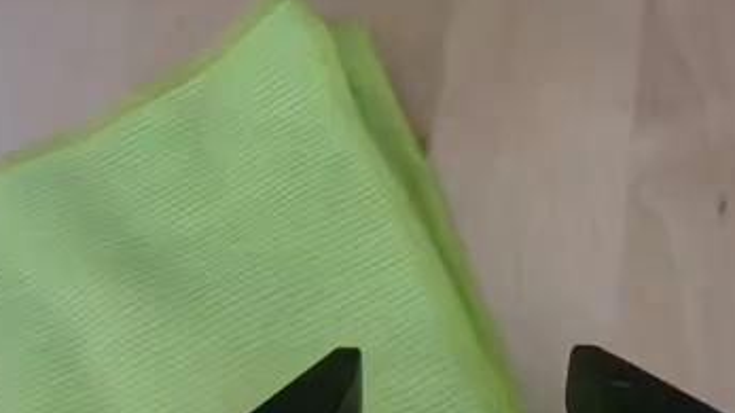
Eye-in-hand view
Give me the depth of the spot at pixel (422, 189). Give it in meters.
Roughly 0.166 meters
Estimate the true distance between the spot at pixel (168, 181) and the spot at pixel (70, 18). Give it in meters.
Roughly 0.067 meters
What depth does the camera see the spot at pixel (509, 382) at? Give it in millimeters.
Roughly 148 millimeters
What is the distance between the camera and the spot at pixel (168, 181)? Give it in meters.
Roughly 0.189 meters
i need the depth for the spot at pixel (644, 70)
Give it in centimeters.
Roughly 15.9 centimeters
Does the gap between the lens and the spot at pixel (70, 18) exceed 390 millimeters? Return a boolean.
False
